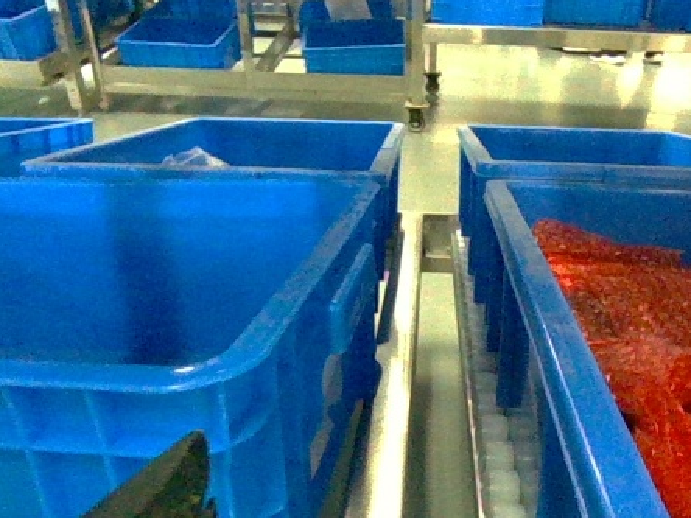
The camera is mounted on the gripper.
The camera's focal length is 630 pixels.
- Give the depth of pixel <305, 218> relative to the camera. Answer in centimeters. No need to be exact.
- 52 centimeters
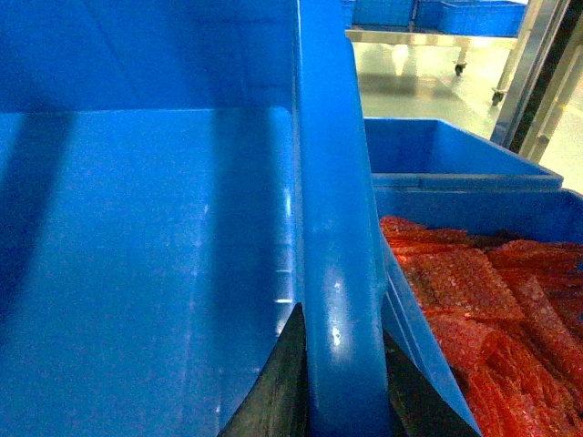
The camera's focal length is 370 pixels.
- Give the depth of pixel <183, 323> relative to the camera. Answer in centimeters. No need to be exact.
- 23 centimeters
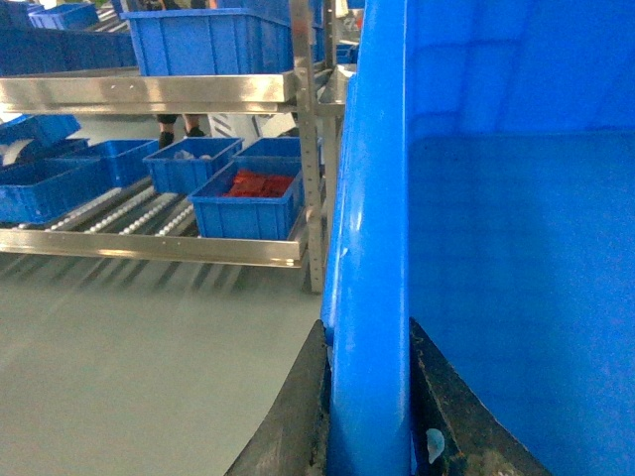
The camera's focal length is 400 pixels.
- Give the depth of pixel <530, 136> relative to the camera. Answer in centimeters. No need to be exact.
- 30 centimeters
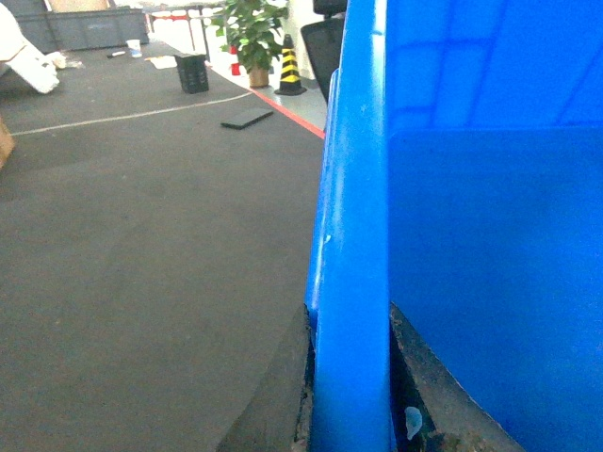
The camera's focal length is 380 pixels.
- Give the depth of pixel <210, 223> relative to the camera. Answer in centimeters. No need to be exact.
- 69 centimeters
